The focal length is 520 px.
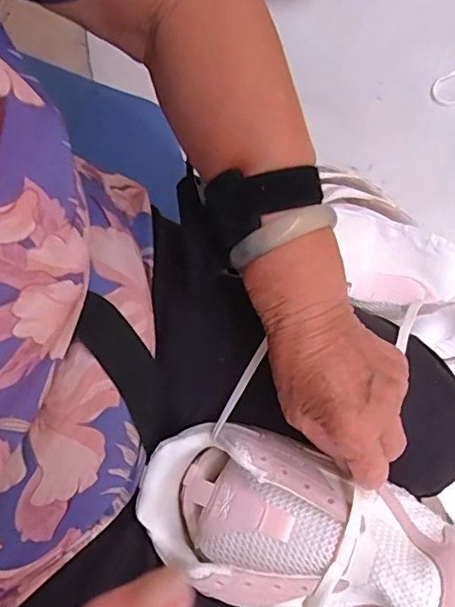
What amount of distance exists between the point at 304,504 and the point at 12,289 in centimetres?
20.6

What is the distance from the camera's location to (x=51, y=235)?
0.227 meters

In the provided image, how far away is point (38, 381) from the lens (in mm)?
259

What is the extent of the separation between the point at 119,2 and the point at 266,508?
0.287m

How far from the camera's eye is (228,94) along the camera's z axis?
10.92 inches

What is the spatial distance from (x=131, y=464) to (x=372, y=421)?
0.568ft

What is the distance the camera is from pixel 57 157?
9.00 inches

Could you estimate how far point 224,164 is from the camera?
0.287 m

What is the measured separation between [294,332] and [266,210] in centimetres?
6.8

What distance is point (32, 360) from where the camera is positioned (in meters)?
0.244

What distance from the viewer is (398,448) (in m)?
0.293

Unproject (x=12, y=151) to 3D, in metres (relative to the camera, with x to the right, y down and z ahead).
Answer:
(-0.077, -0.055, 0.210)

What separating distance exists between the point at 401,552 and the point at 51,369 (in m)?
0.223

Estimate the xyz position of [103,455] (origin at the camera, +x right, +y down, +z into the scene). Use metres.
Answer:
(-0.071, 0.093, 0.321)

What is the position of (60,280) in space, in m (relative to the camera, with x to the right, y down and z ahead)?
(-0.070, -0.009, 0.241)

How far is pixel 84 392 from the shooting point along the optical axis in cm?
30.2

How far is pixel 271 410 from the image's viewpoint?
0.356m
